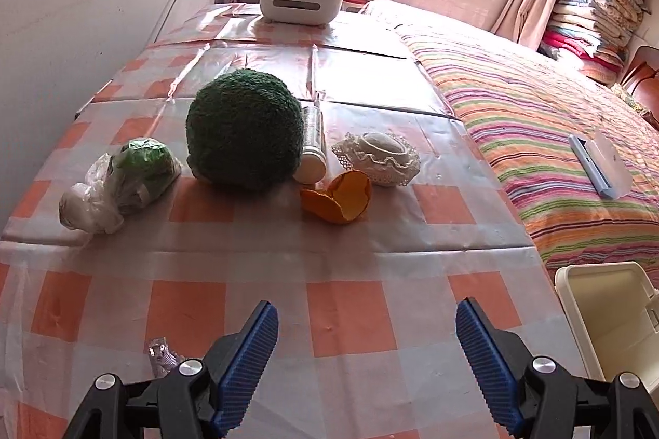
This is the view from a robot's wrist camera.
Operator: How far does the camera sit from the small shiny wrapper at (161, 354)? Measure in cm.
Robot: 14.0 cm or so.
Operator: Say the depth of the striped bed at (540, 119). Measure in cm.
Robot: I'd say 55.6 cm.
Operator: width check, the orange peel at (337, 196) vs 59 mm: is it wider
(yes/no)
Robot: No
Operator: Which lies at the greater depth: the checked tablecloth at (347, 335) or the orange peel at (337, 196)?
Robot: The orange peel is farther.
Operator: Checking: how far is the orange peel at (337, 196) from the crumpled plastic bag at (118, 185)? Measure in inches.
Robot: Just about 7.0 in.
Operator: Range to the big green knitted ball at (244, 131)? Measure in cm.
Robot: Close to 19.9 cm.
